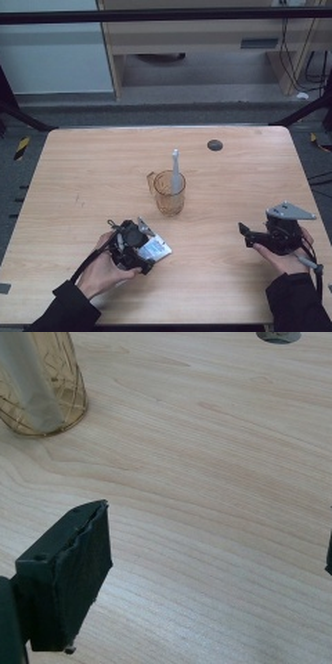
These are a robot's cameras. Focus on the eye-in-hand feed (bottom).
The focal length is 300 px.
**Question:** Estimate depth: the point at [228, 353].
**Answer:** approximately 30.8 centimetres

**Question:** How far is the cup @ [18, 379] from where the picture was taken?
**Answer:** approximately 21.2 centimetres

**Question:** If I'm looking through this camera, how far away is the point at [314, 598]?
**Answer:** approximately 15.2 centimetres

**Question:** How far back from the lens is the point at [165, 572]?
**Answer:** approximately 17.0 centimetres

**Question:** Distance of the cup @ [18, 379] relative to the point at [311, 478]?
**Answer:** approximately 21.1 centimetres

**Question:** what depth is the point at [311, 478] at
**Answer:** approximately 19.9 centimetres

